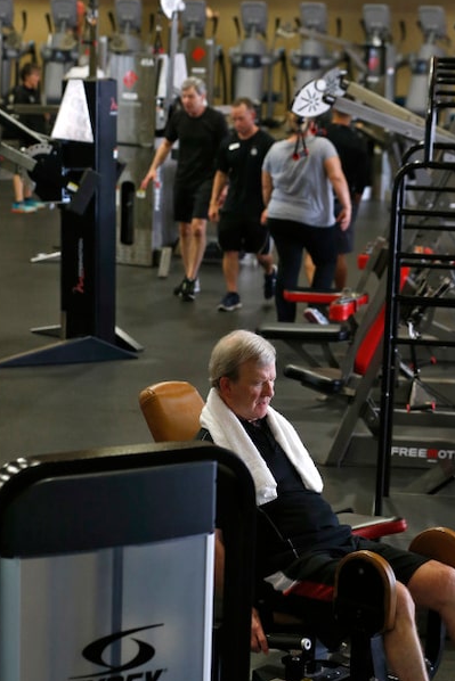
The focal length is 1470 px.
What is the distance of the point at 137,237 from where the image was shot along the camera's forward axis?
11895mm

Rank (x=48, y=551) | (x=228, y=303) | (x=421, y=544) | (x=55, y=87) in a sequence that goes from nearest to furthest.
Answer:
(x=48, y=551), (x=421, y=544), (x=228, y=303), (x=55, y=87)

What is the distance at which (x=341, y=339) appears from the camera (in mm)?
6875

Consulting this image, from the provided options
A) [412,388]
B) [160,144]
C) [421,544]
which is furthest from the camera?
[160,144]

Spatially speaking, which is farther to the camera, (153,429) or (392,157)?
(392,157)

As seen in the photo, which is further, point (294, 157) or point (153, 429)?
point (294, 157)

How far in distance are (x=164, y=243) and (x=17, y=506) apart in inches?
398

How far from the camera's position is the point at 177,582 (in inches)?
86.4

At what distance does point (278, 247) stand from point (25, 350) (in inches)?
61.9

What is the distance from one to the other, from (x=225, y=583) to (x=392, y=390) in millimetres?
2366

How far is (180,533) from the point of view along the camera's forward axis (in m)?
2.18

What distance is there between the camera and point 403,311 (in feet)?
21.4

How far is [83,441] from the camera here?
6.50 meters

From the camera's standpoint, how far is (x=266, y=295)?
10262mm

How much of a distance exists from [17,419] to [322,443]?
1.43 meters

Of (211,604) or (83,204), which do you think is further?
(83,204)

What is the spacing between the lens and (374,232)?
1416 cm

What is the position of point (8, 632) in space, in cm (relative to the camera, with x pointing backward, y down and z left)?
(-206, 41, 31)

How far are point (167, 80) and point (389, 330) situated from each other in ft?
24.8

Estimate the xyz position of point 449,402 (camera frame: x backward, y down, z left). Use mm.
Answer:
(-6591, 278, -995)

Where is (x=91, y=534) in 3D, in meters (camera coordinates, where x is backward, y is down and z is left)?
(-2.10, 0.28, 0.19)

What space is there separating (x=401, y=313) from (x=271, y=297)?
151 inches

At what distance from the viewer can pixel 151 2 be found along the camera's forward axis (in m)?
21.6
